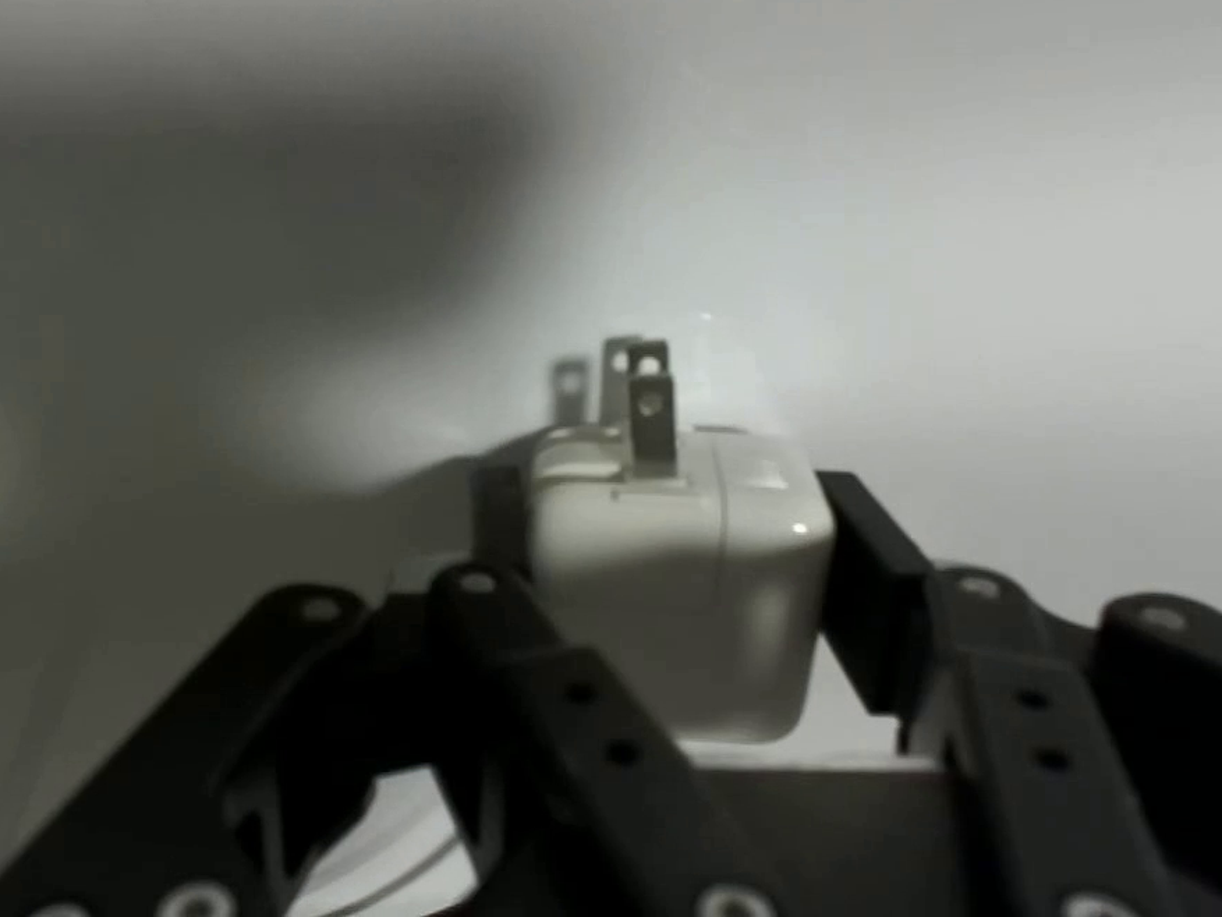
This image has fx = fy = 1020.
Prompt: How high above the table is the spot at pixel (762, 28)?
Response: 0.0 cm.

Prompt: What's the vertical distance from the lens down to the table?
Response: 14.4 cm.

